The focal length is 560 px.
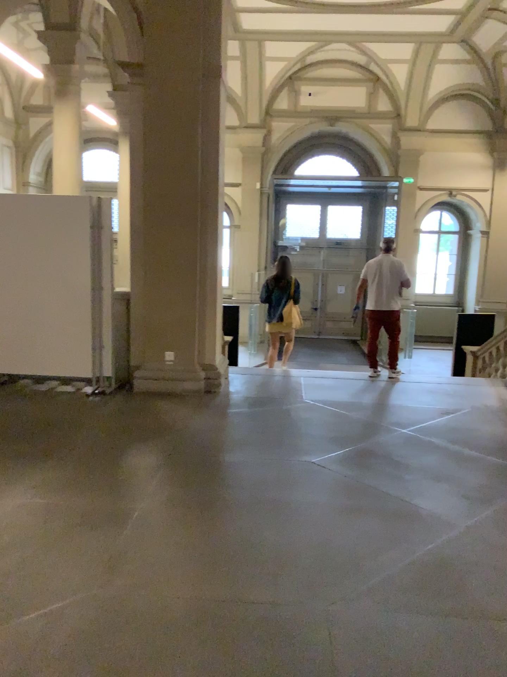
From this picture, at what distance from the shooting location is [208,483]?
3572 mm

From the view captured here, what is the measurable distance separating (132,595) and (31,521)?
91 cm

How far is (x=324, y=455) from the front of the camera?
414 cm

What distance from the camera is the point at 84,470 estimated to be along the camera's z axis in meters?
3.70

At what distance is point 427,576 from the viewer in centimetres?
263

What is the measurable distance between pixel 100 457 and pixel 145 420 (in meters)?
0.89

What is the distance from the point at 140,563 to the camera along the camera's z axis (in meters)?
2.66

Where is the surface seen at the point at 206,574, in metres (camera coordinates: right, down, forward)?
(-0.22, 1.10, 2.60)

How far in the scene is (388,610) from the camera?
2.38 metres

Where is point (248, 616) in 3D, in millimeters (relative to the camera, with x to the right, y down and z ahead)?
(-26, 1147, 2307)

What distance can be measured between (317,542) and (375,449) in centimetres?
150

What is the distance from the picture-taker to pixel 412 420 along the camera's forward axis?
16.4ft

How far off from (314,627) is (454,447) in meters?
2.48

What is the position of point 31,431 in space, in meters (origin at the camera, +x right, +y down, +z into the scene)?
(-1.73, 0.73, 4.36)

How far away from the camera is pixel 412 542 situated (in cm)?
294

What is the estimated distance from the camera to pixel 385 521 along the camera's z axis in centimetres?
315
